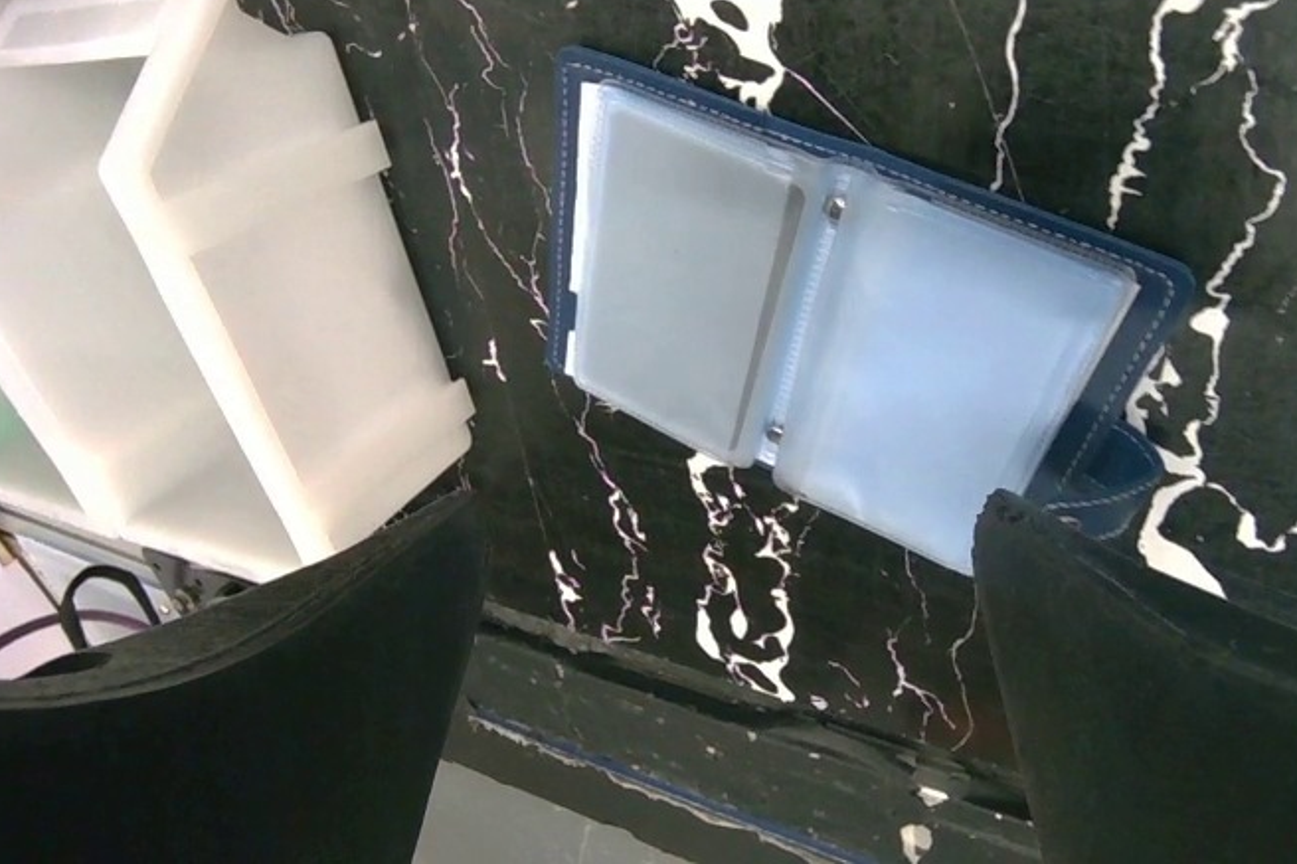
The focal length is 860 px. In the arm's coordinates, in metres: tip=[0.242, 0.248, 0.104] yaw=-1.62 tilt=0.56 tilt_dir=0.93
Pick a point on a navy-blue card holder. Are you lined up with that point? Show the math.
Navy-blue card holder: pixel (849, 341)
Going straight down, the gripper lands at: (875, 318)
Error right in the image ≈ -0.007 m
Error up in the image ≈ -0.008 m
Image right, in the arm's axes = (cos(yaw), sin(yaw)) = (cos(-1.62), sin(-1.62)) = (-0.049, -0.999)
Image up, in the arm's axes = (-sin(yaw), cos(yaw)) = (0.999, -0.049)
Move = error right · image right + error up · image up = -0.007 · (-0.049, -0.999) + (-0.008) · (0.999, -0.049) = (-0.008, 0.007) m
New position = tip + move = (0.242, 0.248) + (-0.008, 0.007) = (0.234, 0.255) m
Distance to move = √((-0.008)² + 0.007²) = 0.011 m
Lined up (within 0.02 m)? 0.011 < 0.02, so yes
